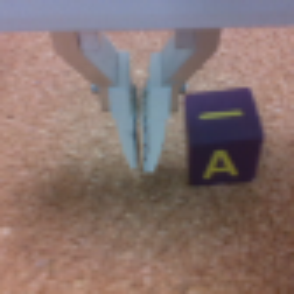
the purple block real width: 3.2 cm
